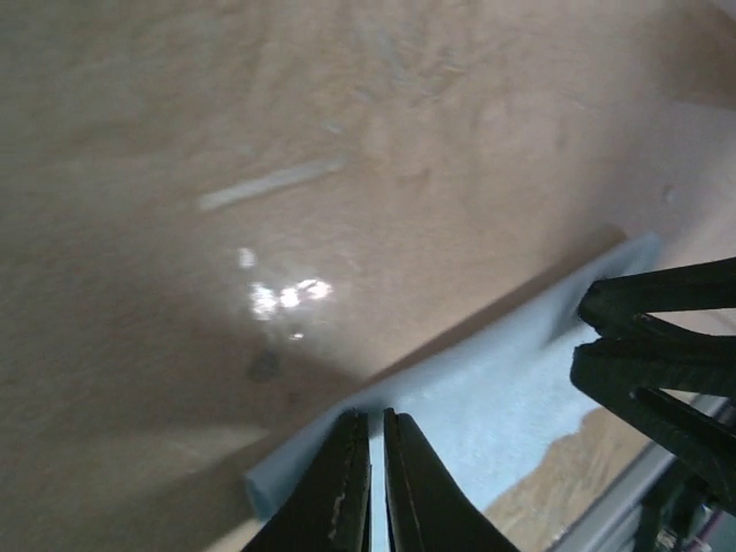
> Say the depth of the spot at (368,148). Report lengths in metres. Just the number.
0.080
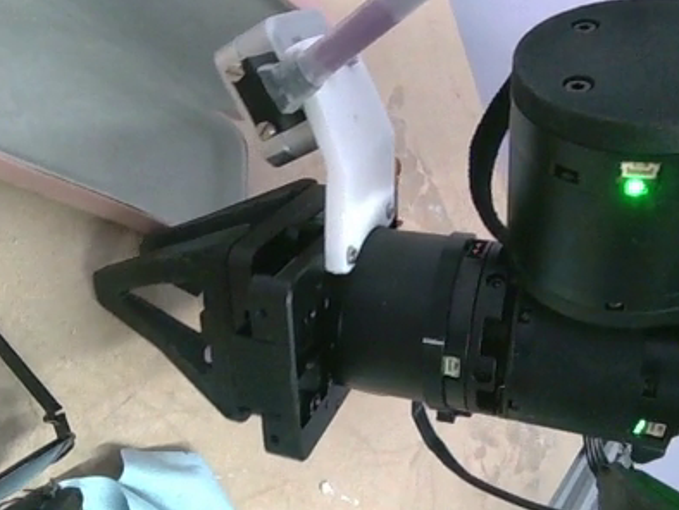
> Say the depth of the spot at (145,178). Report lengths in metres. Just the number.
0.298
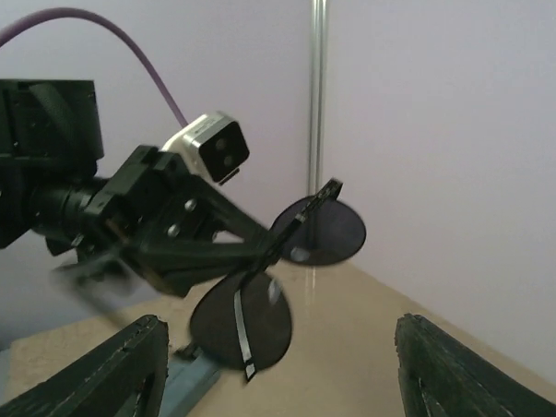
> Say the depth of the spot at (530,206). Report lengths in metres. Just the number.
0.522
